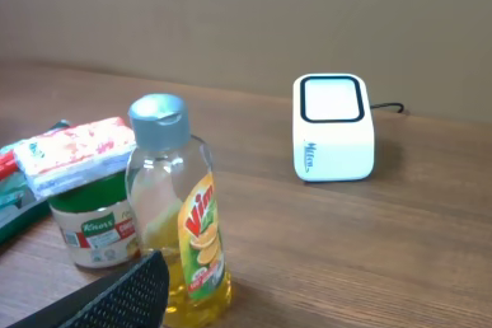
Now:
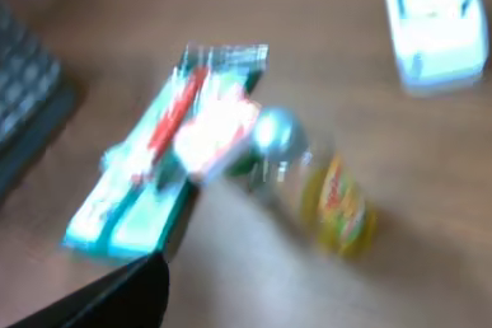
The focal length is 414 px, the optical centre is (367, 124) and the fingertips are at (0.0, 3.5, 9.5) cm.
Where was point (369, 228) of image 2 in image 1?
[223, 295]
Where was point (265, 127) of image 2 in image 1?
[150, 100]
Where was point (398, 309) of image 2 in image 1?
out of view
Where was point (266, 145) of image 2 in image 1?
[145, 115]
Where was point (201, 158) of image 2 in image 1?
[47, 162]
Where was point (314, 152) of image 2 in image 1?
[188, 156]
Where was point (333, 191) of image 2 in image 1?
[196, 213]
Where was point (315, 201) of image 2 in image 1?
[174, 214]
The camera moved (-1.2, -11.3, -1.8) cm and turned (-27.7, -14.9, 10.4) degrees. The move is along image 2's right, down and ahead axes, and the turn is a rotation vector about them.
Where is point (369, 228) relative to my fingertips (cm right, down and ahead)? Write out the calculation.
Same point in image 1: (223, 295)
Lens distortion: small
With the camera's turn undone = (223, 295) rotated by (27.7, 14.9, -10.4) degrees = (355, 94)
Parallax in y = 94 - 228 = -134 px
Pixels from centre = 94 - 124 = -30 px
Depth = (focal length * move down - pixels from centre * move ahead) / parallax = (414 * (-11.3) - (-30) * (-1.8)) / (-134) = (-4678.2 - 54) / (-134) = -4732.2 / (-134) = 35.3 cm
Right of the camera = (x - centre x) * depth / focal length = (369 - 367) * 35.3 / 414 = 0.2 cm
Down from the camera = (y - centre y) * depth / focal length = (228 - 124) * 35.3 / 414 = 8.9 cm
From the fingertips = (right, down, depth) - fingertips = (0.2, 8.9, 35.3) - (0.0, 3.5, 9.5) = (0.2, 5.4, 25.8) cm
Would the fingertips close on that exact spot? no
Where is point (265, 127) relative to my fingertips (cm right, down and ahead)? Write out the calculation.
Same point in image 1: (150, 100)
Lens distortion: small
With the camera's turn undone = (150, 100) rotated by (27.7, 14.9, -10.4) degrees = (236, -76)
Parallax in y = -76 - 127 = -203 px
Pixels from centre = -76 - 124 = -200 px
Depth = (focal length * move down - pixels from centre * move ahead) / parallax = (414 * (-11.3) - (-200) * (-1.8)) / (-203) = (-4678.2 - 360) / (-203) = -5038.2 / (-203) = 24.8 cm
Right of the camera = (x - centre x) * depth / focal length = (265 - 367) * 24.8 / 414 = -6.1 cm
Down from the camera = (y - centre y) * depth / focal length = (127 - 124) * 24.8 / 414 = 0.2 cm
From the fingertips = (right, down, depth) - fingertips = (-6.1, 0.2, 24.8) - (0.0, 3.5, 9.5) = (-6.1, -3.3, 15.3) cm
Would the fingertips close on that exact spot? no
